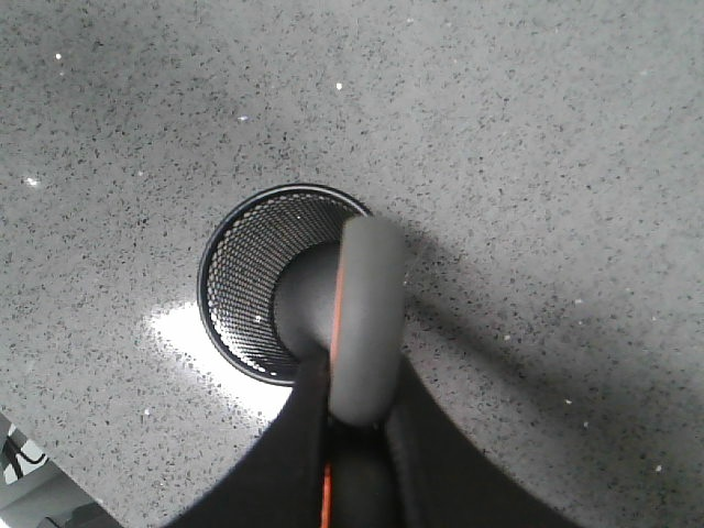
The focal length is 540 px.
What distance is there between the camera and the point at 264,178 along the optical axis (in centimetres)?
34.9

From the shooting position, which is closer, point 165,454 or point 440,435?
point 440,435

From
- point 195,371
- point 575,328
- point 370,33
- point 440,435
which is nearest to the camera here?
point 440,435

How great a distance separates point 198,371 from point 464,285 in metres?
0.167

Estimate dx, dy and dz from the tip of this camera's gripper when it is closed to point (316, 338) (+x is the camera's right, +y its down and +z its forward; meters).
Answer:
(-0.024, 0.019, 0.200)

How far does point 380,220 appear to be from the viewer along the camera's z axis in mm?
88

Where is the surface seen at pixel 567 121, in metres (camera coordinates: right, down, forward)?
(0.129, -0.080, 0.331)

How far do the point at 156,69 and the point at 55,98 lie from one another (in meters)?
0.076

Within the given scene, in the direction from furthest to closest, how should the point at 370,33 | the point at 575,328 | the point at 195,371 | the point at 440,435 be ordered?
the point at 370,33 > the point at 195,371 > the point at 575,328 > the point at 440,435

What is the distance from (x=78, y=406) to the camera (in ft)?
1.081

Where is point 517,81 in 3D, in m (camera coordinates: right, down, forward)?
(0.102, -0.108, 0.342)

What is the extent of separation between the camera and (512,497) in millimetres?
65

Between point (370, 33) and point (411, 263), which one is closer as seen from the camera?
point (411, 263)

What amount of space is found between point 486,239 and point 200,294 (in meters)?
0.171

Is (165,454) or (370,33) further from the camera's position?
(370,33)

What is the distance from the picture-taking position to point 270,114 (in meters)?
0.360

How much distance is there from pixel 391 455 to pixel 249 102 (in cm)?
31.7

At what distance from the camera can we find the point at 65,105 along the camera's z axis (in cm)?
38.3

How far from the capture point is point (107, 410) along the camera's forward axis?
0.326m

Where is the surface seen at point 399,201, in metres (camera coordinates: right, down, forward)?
(0.027, -0.031, 0.333)

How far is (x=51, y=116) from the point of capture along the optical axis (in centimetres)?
38.2

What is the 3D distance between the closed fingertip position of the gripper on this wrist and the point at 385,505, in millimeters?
37

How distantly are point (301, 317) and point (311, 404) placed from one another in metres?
0.232

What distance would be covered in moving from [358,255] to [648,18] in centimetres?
34.8

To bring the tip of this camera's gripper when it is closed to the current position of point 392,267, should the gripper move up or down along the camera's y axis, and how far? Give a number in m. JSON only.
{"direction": "up", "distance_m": 0.029}

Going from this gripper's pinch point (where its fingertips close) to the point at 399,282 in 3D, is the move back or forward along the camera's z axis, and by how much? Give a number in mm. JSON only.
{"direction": "back", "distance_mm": 33}

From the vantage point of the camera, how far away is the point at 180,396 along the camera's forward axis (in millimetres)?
322
